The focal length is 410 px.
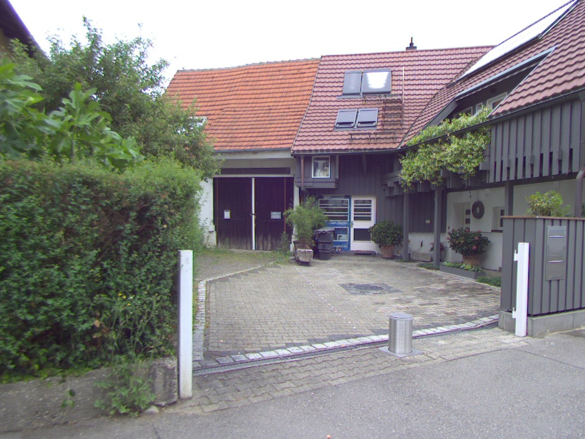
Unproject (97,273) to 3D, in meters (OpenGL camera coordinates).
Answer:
(-1.62, -0.43, -3.44)

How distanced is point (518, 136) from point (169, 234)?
304 inches

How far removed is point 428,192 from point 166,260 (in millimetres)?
13043

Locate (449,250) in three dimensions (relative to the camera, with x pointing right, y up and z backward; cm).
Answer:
(549, -104, -1432)

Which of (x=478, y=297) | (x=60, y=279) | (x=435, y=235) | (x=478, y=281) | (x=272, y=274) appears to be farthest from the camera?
(x=435, y=235)

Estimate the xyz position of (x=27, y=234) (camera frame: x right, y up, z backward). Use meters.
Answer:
(-1.72, -0.10, -2.73)

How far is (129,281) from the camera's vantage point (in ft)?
10.0

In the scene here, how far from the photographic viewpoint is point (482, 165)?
9269mm

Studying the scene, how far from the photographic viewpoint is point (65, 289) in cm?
281

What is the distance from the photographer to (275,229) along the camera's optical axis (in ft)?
53.5

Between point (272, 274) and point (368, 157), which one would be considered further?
point (368, 157)

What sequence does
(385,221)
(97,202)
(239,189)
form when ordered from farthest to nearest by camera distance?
(239,189), (385,221), (97,202)

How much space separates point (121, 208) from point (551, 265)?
5.73 m

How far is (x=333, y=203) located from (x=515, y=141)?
10.2 m

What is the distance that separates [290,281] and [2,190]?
6.97 m

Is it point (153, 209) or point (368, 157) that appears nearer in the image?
point (153, 209)

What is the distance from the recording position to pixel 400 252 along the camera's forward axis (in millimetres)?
14168

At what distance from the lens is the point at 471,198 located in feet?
42.8

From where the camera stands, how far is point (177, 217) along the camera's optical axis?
11.7ft

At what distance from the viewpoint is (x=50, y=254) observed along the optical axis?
2.78 meters

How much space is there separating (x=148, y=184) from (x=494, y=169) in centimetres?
809

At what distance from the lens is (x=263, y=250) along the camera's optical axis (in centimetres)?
1525

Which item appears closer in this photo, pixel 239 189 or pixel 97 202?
pixel 97 202
